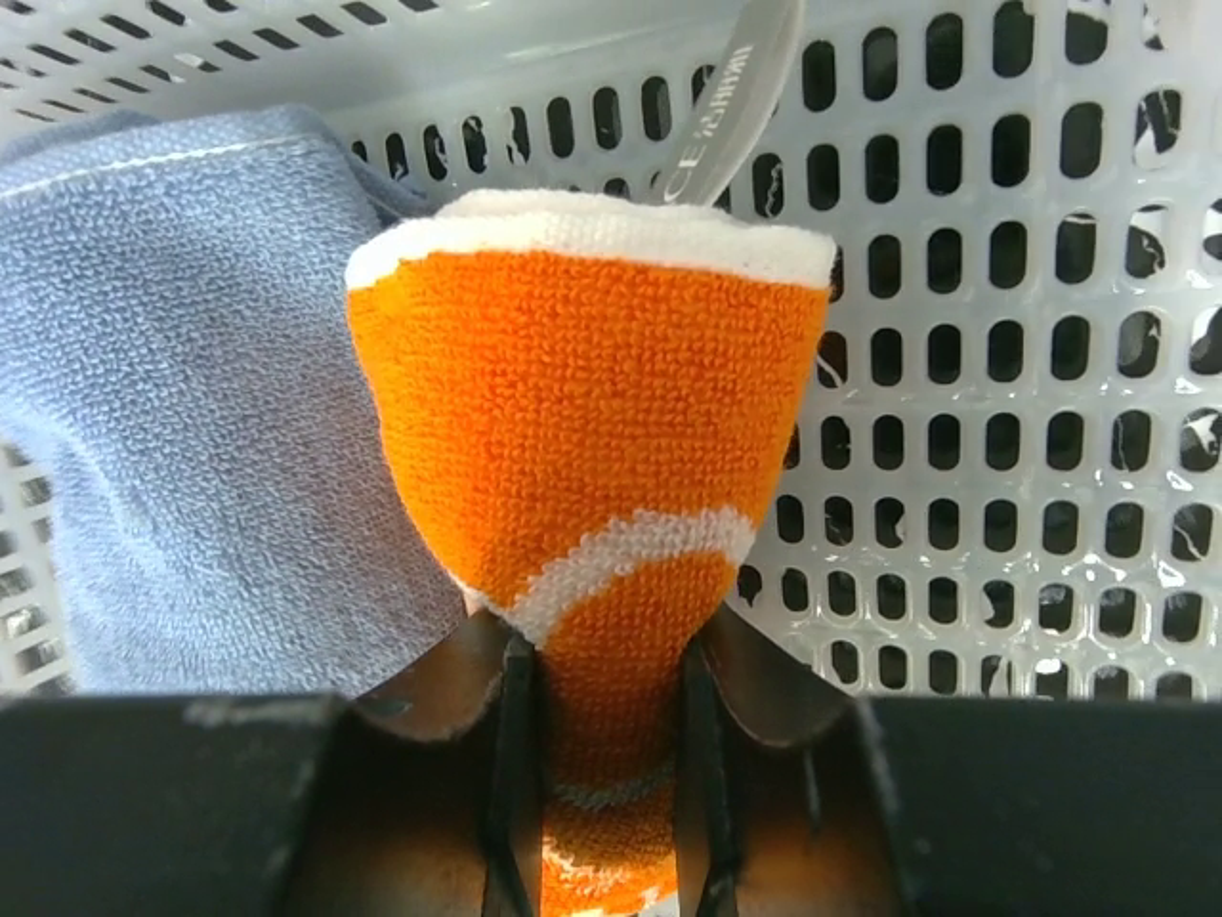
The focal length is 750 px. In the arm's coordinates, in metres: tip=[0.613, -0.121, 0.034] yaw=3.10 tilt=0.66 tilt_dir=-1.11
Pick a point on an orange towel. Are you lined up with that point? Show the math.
Orange towel: pixel (592, 440)
Spot straight below the gripper: (638, 532)
Offset right in the picture ~ 0.018 m, ignoring height (the point only appears left of the landing spot because of the viewpoint)
Offset up in the picture ~ 0.040 m
Picture right, in the arm's axes = (cos(yaw), sin(yaw)) = (cos(3.10), sin(3.10)) = (-0.999, 0.042)
Picture up, in the arm's axes = (-sin(yaw), cos(yaw)) = (-0.042, -0.999)
Move = offset right * picture right + offset up * picture up = 0.018 * (-0.999, 0.042) + 0.040 * (-0.042, -0.999) = (-0.020, -0.039) m
Target = tip + move = (0.613, -0.121) + (-0.020, -0.039) = (0.593, -0.160) m
Length of the move = sqrt((-0.020)**2 + (-0.039)**2) = 0.044 m
Lined up (within 0.02 m)? 0.044 >= 0.02, so no
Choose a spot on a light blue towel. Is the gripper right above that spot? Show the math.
Light blue towel: pixel (172, 383)
Spot straight below the gripper: (638, 532)
Offset right in the picture ~ -0.065 m
Offset up in the picture ~ 0.039 m
Picture right, in the arm's axes = (cos(yaw), sin(yaw)) = (cos(3.10), sin(3.10)) = (-0.999, 0.042)
Picture up, in the arm's axes = (-sin(yaw), cos(yaw)) = (-0.042, -0.999)
Move = offset right * picture right + offset up * picture up = -0.065 * (-0.999, 0.042) + 0.039 * (-0.042, -0.999) = (0.063, -0.042) m
Target = tip + move = (0.613, -0.121) + (0.063, -0.042) = (0.676, -0.163) m
Length of the move = sqrt(0.063**2 + (-0.042)**2) = 0.076 m
Lined up (within 0.02 m)? 0.076 >= 0.02, so no
